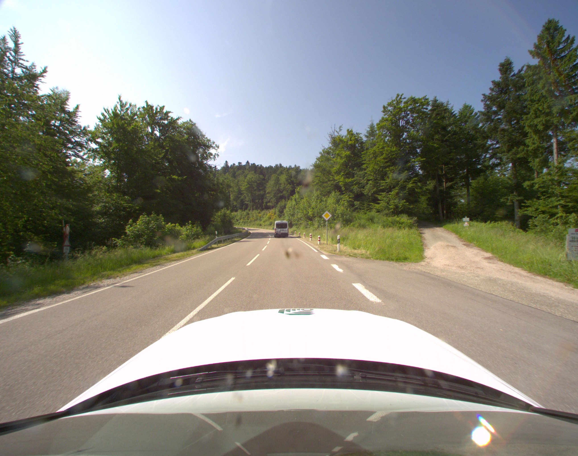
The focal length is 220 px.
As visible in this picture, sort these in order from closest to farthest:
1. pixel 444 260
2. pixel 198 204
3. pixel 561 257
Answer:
pixel 561 257
pixel 444 260
pixel 198 204

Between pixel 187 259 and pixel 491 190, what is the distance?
2628 inches

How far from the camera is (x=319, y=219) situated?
3469 cm

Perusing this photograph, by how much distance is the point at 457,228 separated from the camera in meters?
22.9

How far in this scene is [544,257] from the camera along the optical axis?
8.21 m

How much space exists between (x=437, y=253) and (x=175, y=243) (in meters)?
17.0

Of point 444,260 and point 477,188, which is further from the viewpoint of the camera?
point 477,188

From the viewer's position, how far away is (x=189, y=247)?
17.4m

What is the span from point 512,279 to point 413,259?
402 cm

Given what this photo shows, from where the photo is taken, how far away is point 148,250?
40.5ft

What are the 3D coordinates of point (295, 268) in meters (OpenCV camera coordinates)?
(0.08, 1.54, 8.12)

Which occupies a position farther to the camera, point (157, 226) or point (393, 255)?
point (157, 226)

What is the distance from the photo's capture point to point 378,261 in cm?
1013

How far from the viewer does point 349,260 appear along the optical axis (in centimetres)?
982

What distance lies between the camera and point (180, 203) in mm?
36738

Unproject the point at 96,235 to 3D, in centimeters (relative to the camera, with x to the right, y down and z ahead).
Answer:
(-2175, 94, 2396)

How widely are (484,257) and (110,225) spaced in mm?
31815

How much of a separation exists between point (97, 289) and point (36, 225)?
66.0 ft

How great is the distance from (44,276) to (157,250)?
6.86m

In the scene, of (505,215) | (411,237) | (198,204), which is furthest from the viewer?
(198,204)

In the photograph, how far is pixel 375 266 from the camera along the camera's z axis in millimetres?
8498

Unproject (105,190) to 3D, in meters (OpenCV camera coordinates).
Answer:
(-23.38, -4.52, 26.94)
